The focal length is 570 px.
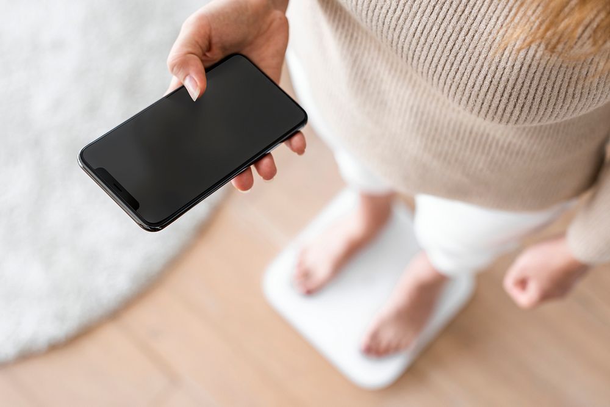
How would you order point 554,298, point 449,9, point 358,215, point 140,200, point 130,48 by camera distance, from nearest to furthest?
1. point 449,9
2. point 140,200
3. point 554,298
4. point 358,215
5. point 130,48

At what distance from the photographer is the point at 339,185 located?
1109 mm

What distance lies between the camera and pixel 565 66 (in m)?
0.40

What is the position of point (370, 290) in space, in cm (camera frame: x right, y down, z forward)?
(12, 16, 103)

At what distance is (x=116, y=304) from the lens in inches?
39.4

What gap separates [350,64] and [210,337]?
2.07 feet

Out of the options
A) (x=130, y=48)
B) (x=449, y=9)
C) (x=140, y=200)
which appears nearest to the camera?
(x=449, y=9)

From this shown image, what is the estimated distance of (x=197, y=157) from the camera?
0.55 metres

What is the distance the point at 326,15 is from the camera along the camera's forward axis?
1.68 ft

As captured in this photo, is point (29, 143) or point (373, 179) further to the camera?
point (29, 143)

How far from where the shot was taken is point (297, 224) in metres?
1.08

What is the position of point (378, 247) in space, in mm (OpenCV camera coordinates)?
(135, 81, 1050)

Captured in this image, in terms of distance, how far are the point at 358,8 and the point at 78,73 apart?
0.88 meters

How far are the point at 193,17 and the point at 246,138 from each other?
4.8 inches

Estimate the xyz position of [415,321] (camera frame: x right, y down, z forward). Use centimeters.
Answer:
(19, 20, 98)

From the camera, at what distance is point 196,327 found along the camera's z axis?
1.01 meters

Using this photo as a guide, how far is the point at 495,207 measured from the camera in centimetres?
61

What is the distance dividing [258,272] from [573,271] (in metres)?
0.55

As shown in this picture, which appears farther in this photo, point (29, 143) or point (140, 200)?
point (29, 143)

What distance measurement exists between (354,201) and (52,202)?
562 millimetres

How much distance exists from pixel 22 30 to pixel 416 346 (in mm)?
1013

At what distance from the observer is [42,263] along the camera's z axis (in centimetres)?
103

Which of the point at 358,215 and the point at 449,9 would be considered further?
the point at 358,215
